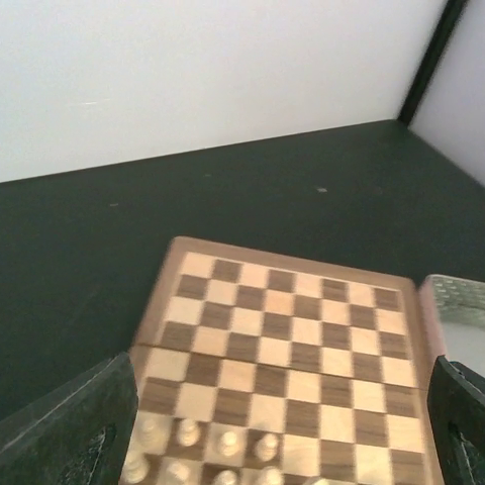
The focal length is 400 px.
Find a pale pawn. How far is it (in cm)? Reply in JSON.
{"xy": [267, 445], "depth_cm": 31.0}
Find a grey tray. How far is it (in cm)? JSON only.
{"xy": [476, 320], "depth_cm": 47.7}
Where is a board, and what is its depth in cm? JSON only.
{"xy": [256, 343], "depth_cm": 37.6}
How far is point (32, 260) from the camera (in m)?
0.426
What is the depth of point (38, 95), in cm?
48.0
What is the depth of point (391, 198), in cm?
62.8
